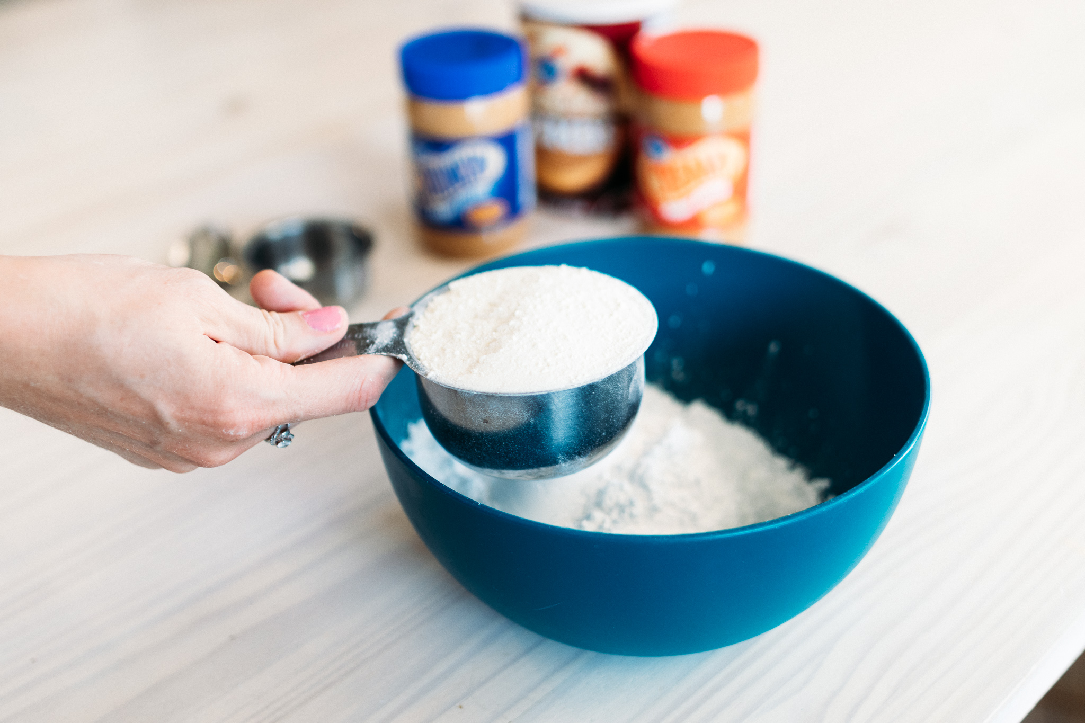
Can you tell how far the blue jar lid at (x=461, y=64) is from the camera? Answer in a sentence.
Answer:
It's roughly 67.4 cm from the lens.
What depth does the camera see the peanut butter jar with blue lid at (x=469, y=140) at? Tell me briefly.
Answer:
Somewhere near 67.8 cm.
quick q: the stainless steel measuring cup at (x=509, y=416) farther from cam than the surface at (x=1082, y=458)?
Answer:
Nope
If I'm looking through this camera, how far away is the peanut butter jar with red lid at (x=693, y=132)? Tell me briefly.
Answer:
Roughly 67.0 cm from the viewpoint.
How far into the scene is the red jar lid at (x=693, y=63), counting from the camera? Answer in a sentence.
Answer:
The depth is 66.5 cm.
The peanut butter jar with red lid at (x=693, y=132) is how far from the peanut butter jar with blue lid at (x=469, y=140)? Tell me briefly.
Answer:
Around 12.7 cm.
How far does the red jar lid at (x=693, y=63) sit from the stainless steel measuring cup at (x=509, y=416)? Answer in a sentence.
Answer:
My estimate is 27.7 cm.
